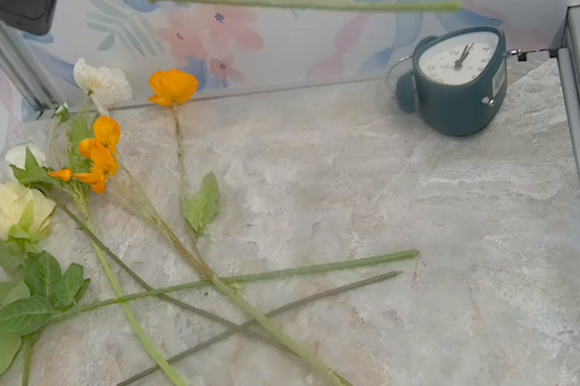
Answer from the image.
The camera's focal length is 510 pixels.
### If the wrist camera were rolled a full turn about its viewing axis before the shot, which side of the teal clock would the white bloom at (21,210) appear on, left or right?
Left.

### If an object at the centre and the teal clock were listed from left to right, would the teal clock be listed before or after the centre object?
After.

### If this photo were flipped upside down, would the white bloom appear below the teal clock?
No.

